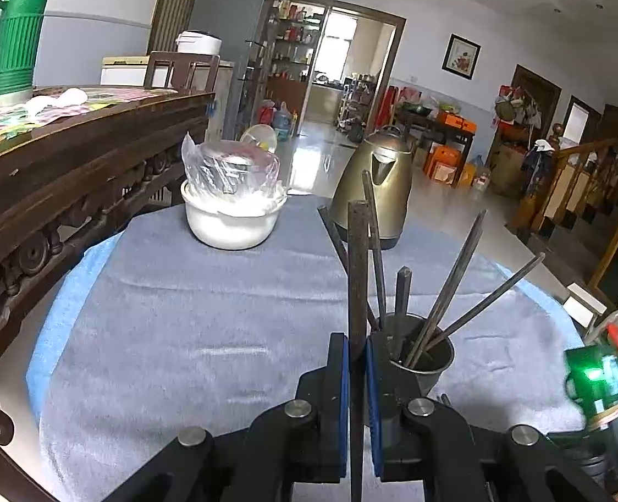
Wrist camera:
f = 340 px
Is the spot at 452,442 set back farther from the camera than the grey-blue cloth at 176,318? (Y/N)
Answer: N
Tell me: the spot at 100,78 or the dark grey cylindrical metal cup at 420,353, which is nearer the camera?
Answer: The dark grey cylindrical metal cup at 420,353
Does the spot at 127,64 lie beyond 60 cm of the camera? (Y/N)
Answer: Y
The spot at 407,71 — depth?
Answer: 402.5 cm
